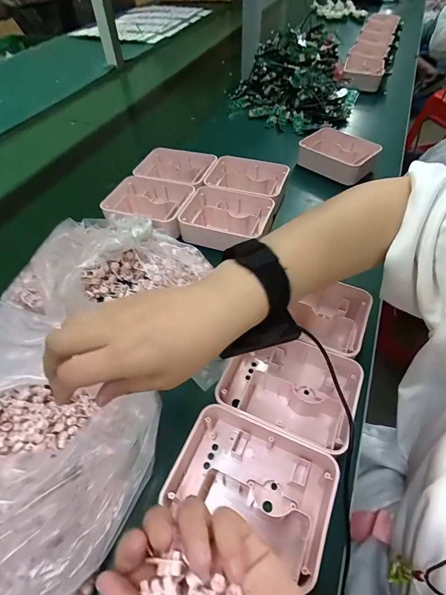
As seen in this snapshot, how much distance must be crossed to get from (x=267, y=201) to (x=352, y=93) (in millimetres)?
480

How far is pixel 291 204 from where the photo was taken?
56.2 cm

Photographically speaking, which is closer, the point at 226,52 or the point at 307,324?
the point at 307,324

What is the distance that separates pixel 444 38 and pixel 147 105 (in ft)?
2.831

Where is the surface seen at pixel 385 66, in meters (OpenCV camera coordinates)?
(0.420, -0.596, 0.833)

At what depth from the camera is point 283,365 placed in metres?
0.371

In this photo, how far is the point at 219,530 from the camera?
17.1 centimetres

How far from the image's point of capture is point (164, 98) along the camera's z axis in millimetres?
1090

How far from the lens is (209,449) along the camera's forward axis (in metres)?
0.314

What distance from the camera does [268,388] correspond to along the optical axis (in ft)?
1.136

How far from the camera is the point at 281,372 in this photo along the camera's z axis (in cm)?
37.1

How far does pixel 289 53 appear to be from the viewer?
765 millimetres

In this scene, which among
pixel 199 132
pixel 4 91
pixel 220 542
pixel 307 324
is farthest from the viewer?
pixel 4 91

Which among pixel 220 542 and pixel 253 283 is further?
pixel 253 283

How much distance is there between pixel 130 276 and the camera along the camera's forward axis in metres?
0.445

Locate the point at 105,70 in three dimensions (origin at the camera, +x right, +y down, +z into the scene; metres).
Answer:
(-0.339, -0.656, 0.931)

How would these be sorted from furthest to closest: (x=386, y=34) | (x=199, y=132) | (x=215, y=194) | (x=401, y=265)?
(x=386, y=34), (x=199, y=132), (x=215, y=194), (x=401, y=265)

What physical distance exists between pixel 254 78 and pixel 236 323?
2.675 feet

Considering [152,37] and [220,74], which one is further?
[152,37]

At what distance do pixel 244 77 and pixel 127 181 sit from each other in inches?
20.99

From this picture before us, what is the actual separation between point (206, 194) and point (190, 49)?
116.5 cm

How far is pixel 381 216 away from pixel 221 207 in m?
0.303

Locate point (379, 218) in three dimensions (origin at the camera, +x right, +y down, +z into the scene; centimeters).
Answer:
(12.6, -6.4, 26.0)
